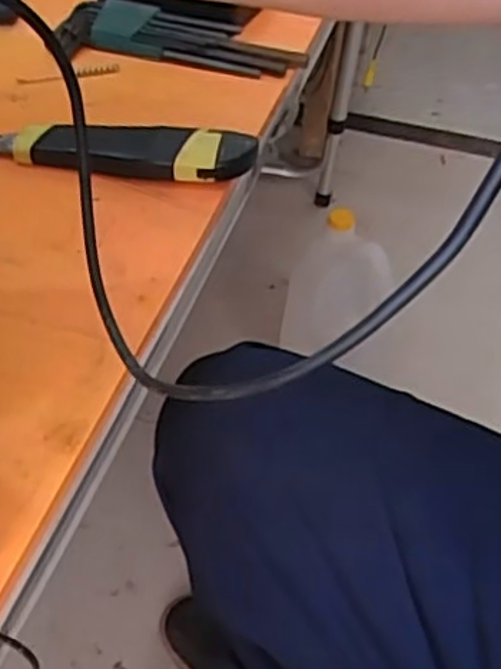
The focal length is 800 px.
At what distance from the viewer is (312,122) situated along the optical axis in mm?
1310

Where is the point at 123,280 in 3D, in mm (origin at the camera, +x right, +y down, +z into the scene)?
(-67, -28, 413)

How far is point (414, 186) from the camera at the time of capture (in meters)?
1.355

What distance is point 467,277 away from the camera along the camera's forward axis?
1189 mm

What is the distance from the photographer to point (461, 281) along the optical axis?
3.898ft

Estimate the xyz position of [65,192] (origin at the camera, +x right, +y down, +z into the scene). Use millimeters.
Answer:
(-110, -83, 462)

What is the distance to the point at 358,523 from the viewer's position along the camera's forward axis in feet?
1.323

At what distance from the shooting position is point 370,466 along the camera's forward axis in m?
0.424

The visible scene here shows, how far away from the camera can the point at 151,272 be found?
0.418 metres

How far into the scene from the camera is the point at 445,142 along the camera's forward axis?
1407 millimetres

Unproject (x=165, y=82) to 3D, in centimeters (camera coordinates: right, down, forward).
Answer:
(-6.1, -17.4, 55.8)

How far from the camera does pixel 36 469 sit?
32.8 cm
